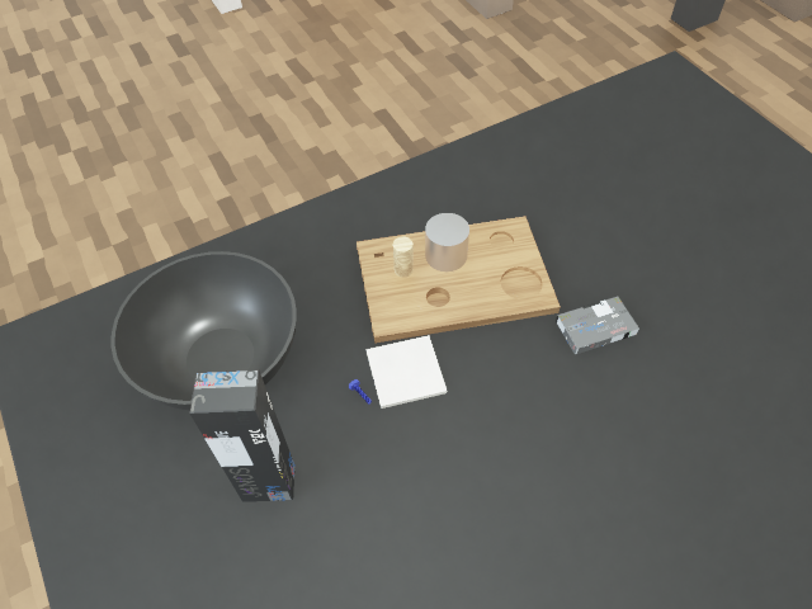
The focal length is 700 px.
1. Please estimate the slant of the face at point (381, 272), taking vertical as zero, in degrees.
90°
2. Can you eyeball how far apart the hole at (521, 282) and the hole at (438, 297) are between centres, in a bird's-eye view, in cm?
7.8 cm
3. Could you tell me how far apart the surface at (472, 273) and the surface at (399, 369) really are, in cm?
11.9 cm
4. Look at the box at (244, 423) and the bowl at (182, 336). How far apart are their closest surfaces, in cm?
3.3 cm
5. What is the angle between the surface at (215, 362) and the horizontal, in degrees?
0°
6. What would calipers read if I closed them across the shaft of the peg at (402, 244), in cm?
1.8 cm
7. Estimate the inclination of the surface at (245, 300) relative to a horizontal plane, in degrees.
48°
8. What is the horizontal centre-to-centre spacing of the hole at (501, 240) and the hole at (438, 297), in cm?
9.1 cm
